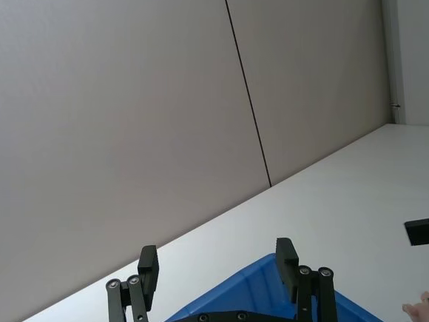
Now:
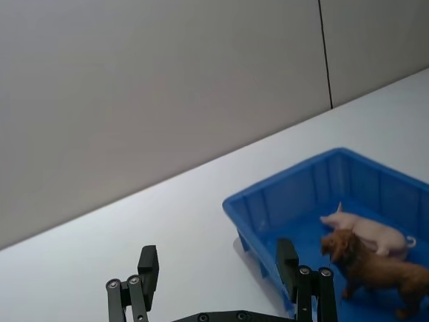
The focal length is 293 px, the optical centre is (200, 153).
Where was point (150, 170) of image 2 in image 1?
[75, 274]
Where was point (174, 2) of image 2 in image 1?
[98, 93]
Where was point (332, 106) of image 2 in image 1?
[271, 185]
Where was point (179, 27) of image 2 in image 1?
[105, 117]
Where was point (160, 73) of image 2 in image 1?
[84, 166]
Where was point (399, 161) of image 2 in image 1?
[337, 254]
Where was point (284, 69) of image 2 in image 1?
[219, 152]
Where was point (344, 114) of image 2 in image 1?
[282, 193]
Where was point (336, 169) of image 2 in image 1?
[274, 277]
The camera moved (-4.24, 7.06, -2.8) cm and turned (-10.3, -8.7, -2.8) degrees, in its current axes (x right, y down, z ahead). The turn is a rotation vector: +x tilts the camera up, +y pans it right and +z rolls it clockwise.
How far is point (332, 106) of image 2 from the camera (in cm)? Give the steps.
In image 1: (271, 185)
Lens distortion: small
With the camera's turn undone = (271, 185) rotated by (10.3, 8.7, 2.8) degrees = (319, 137)
Parallax in y = 137 - 106 = 31 px
Pixels from centre = 137 - 153 = -16 px
Depth = (focal length × move down - pixels from centre × move ahead) / parallax = (293 × 7.06 - (-16) × (-2.8)) / 31 = (2068.58 - 44.8) / 31 = 2023.78 / 31 = 65.3 cm
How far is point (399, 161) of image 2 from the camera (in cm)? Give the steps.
In image 1: (337, 254)
Lens distortion: small
With the camera's turn undone = (337, 254) rotated by (10.3, 8.7, 2.8) degrees = (383, 212)
Parallax in y = 212 - 161 = 51 px
Pixels from centre = 212 - 153 = 59 px
Depth = (focal length × move down - pixels from centre × move ahead) / parallax = (293 × 7.06 - 59 × (-2.8)) / 51 = (2068.58 - (-165.2)) / 51 = 2233.78 / 51 = 43.8 cm
